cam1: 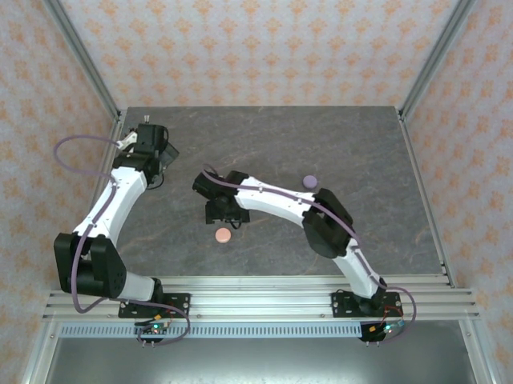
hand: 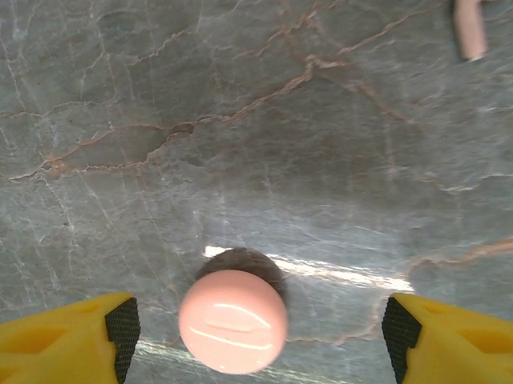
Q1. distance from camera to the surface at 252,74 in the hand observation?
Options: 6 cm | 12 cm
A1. 12 cm

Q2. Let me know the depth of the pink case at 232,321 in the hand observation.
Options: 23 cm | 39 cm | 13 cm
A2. 13 cm

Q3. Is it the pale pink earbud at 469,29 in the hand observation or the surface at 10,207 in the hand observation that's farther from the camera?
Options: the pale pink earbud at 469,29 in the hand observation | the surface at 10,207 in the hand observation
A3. the surface at 10,207 in the hand observation

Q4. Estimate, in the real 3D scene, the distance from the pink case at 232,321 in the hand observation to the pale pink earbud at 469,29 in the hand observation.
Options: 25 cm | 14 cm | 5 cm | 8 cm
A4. 14 cm

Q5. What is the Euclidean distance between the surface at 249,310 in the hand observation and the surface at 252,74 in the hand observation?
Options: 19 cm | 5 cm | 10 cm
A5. 10 cm

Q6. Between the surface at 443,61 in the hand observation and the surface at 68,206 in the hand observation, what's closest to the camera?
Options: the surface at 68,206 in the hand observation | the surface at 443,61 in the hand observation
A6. the surface at 443,61 in the hand observation

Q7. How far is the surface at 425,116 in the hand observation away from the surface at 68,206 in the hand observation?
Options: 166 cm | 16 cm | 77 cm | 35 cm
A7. 16 cm

